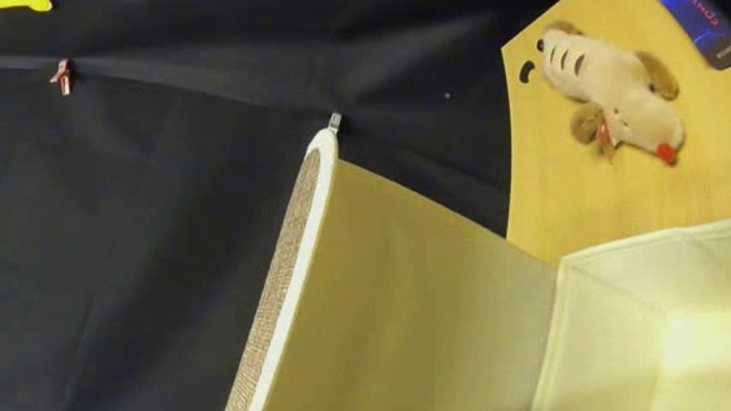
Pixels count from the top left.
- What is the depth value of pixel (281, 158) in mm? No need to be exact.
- Approx. 1003 mm
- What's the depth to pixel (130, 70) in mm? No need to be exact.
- Approx. 995 mm
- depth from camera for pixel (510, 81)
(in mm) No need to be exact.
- Approx. 770 mm
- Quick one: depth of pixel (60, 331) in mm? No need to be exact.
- Approx. 751 mm
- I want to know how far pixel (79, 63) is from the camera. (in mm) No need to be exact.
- Approx. 970 mm
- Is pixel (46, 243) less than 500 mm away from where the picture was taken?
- No
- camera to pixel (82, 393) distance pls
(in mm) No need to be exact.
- Approx. 713 mm
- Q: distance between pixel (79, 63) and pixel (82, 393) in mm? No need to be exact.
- Approx. 1041 mm
